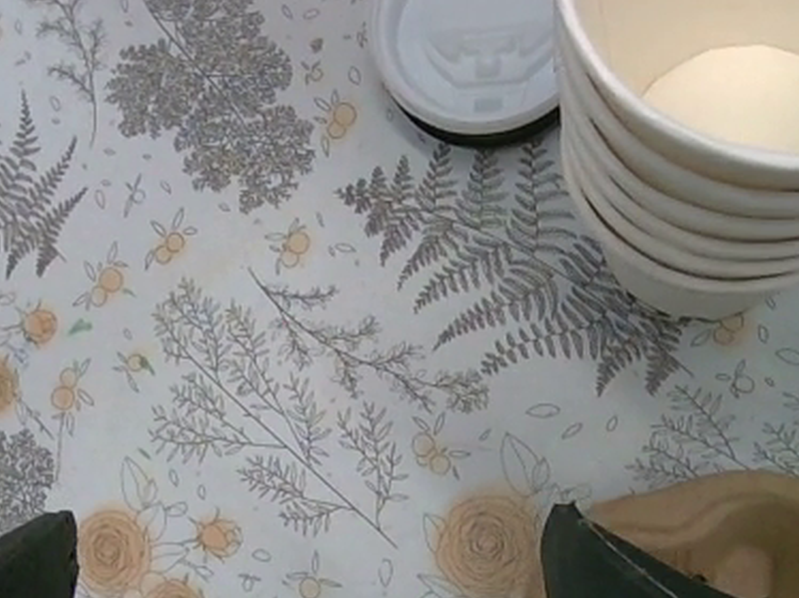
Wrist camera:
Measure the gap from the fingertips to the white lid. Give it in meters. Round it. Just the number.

0.25

